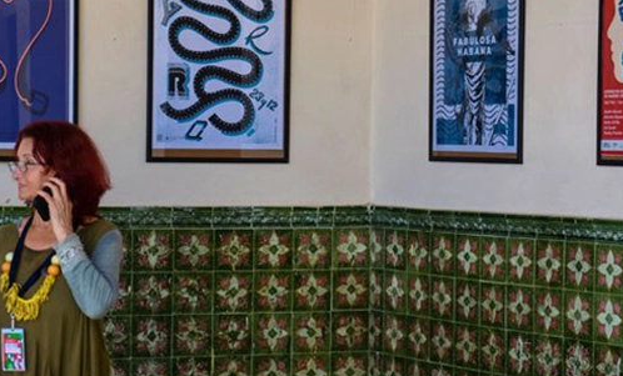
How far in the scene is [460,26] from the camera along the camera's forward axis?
6075 millimetres

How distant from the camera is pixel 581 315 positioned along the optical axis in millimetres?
5529

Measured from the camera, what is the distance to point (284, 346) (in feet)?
20.9

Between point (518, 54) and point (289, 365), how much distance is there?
174cm

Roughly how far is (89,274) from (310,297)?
2203 millimetres

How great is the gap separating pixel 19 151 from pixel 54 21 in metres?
1.52

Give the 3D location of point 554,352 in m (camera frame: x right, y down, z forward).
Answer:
(0.96, 0.66, 5.64)

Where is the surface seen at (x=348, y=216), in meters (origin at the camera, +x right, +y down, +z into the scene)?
(0.17, 0.13, 6.46)

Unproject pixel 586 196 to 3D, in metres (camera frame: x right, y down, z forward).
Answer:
(1.07, 0.03, 5.54)

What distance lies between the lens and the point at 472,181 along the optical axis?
6.02 m

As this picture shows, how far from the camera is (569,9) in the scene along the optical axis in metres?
5.61

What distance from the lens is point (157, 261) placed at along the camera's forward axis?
6114mm

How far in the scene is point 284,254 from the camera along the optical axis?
20.9 feet

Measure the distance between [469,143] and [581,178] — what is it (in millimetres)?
616

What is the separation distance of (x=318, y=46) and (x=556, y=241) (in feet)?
4.94

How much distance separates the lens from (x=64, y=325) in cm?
441

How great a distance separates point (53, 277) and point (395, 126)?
2406 mm

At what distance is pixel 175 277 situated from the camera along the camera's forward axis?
6154 mm
